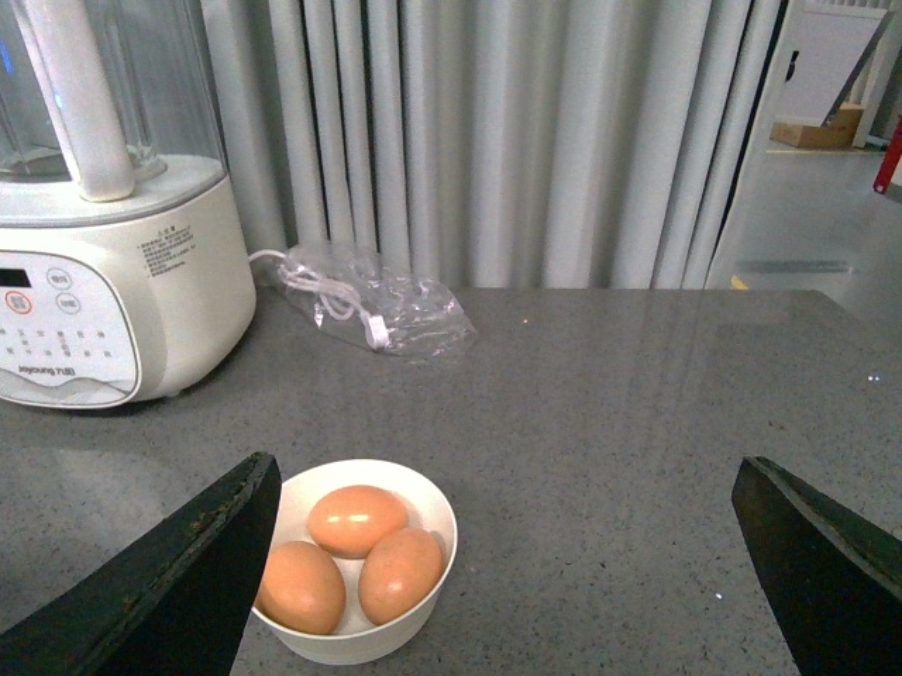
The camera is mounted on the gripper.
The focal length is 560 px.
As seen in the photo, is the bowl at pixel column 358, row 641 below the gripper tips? Yes.
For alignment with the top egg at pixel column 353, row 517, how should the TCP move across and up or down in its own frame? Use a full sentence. Centering the claw on the top egg at pixel column 353, row 517 means moving it 6.5 cm left and 17.7 cm down.
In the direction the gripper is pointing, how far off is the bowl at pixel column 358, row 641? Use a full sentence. In the gripper's forward direction, the gap from the tips to the bowl at pixel column 358, row 641 measures 7.9 cm.
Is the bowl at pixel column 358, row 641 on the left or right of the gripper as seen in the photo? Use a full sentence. The bowl at pixel column 358, row 641 is positioned to the gripper's left.
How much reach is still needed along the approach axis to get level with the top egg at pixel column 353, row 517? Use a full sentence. Depth-wise, along the approach, the top egg at pixel column 353, row 517 lies in front of the fingers by 15.2 cm.
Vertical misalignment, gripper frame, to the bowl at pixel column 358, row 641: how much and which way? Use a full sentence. The TCP, moving up or down in the tool frame to center on the bowl at pixel column 358, row 641, needs to go 17.8 cm down.
